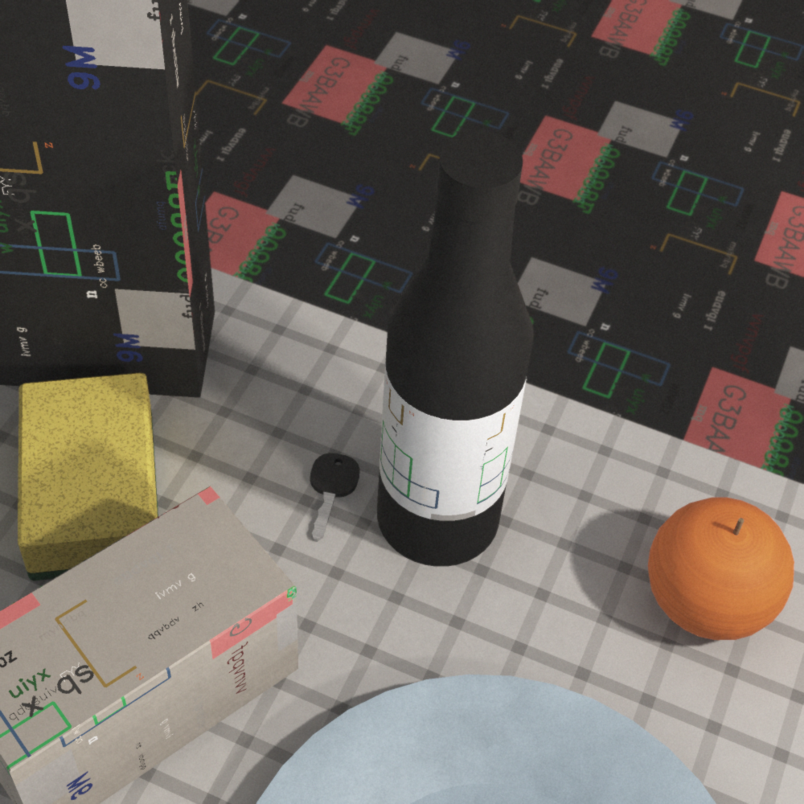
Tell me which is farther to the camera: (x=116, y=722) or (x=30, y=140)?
(x=30, y=140)

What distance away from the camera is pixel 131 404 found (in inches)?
26.65

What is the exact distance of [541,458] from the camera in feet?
2.327

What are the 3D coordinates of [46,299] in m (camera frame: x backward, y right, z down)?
(-0.667, -0.169, -0.049)

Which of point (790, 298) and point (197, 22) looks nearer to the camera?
point (790, 298)

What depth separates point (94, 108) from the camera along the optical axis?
1.879ft

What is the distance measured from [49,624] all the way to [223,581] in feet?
0.231

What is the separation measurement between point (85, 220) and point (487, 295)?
197 mm

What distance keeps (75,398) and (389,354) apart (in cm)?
18.3

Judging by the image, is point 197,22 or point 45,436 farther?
point 197,22

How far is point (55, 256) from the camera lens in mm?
643

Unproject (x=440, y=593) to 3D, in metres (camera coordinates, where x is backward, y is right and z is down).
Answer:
(-0.659, 0.018, 0.090)

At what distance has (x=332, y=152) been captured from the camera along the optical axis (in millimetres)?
1727

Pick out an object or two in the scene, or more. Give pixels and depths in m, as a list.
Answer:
- key [332,485]: 0.689 m

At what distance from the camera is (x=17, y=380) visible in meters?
0.717

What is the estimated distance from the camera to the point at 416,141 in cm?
174.6

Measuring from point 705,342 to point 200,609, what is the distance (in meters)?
1.095

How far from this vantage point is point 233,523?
59.1cm
